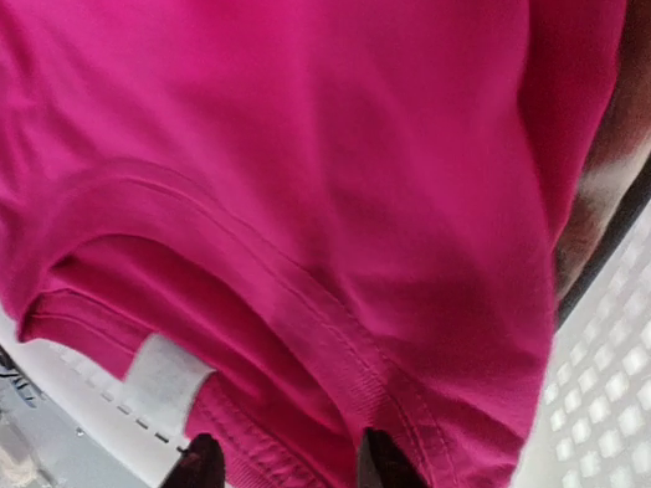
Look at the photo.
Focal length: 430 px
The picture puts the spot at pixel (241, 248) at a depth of eleven centimetres.
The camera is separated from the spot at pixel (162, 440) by fourteen centimetres.
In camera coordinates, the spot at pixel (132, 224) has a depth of thirteen centimetres.
